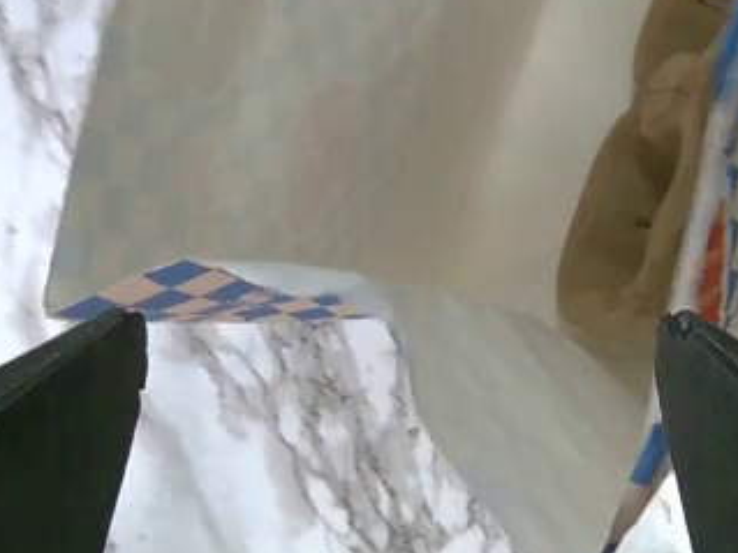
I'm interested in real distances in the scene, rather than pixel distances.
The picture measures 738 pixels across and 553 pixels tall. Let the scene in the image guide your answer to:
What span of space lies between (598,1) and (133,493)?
378 mm

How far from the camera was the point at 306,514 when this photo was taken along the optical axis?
495 mm

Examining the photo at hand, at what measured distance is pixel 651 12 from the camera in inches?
16.73

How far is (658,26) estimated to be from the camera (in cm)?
41.5

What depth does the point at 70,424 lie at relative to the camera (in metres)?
0.12

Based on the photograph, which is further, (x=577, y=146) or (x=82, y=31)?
(x=82, y=31)

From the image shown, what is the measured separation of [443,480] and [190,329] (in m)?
0.17

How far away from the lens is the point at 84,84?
1.893ft

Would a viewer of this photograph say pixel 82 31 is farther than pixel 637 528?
Yes

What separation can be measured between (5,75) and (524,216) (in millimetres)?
366

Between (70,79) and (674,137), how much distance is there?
0.39 meters

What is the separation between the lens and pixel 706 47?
0.40 m

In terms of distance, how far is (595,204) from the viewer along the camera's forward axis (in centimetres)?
42.5

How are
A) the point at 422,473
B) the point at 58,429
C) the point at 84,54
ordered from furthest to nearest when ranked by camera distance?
1. the point at 84,54
2. the point at 422,473
3. the point at 58,429

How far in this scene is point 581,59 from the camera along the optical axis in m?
0.44

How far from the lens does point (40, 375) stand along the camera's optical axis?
0.383 feet

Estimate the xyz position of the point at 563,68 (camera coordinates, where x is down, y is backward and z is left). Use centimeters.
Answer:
(-10.5, -44.7, -9.8)

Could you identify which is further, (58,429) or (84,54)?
(84,54)

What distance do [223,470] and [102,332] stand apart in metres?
0.40

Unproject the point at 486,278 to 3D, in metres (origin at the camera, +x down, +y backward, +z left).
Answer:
(0.001, -0.457, -0.060)

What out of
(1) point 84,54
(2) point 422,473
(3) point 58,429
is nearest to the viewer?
(3) point 58,429

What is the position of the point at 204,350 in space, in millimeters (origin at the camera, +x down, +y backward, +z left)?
(41, -528, 93)

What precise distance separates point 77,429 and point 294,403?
37.8 centimetres
